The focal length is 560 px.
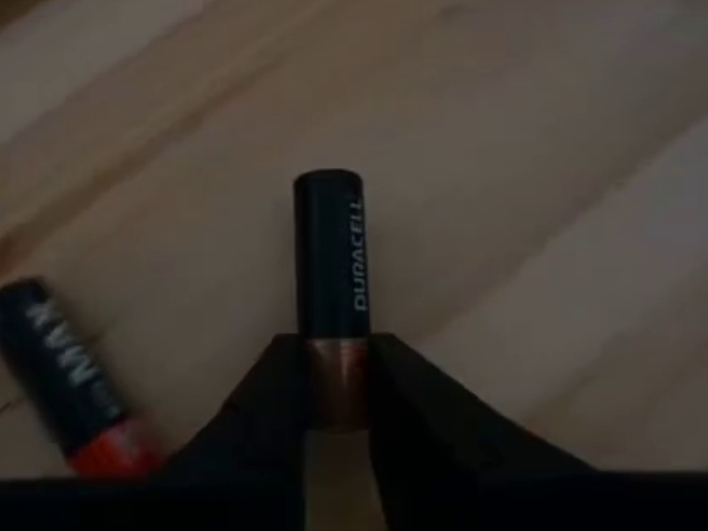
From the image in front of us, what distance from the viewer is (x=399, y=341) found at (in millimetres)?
103

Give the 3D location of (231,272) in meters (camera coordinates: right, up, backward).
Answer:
(-0.025, -0.001, -0.113)

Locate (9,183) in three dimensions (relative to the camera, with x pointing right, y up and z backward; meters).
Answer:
(-0.075, 0.018, -0.112)

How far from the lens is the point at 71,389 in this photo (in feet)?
0.309

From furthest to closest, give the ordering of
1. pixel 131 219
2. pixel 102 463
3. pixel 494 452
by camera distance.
pixel 131 219 → pixel 102 463 → pixel 494 452

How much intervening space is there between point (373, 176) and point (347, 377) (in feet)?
0.147

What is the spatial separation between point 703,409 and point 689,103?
0.215ft

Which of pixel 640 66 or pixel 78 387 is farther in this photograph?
pixel 640 66

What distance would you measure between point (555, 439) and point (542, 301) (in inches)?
1.05

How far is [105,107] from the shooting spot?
4.66 inches

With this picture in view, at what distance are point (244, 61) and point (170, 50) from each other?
17mm

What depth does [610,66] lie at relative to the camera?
5.16 inches

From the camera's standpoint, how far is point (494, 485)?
0.057 metres

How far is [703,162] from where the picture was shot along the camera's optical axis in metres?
0.128

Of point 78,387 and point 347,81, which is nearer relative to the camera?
point 78,387

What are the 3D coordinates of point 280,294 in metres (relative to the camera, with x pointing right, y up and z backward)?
(-0.015, -0.006, -0.113)

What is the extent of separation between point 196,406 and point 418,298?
0.161 feet

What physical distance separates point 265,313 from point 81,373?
0.119 feet

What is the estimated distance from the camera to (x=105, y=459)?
0.093 metres

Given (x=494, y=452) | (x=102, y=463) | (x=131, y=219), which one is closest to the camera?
(x=494, y=452)

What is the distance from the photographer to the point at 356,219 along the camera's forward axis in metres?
0.105

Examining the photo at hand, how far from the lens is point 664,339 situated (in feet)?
0.387

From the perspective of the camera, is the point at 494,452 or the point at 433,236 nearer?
the point at 494,452
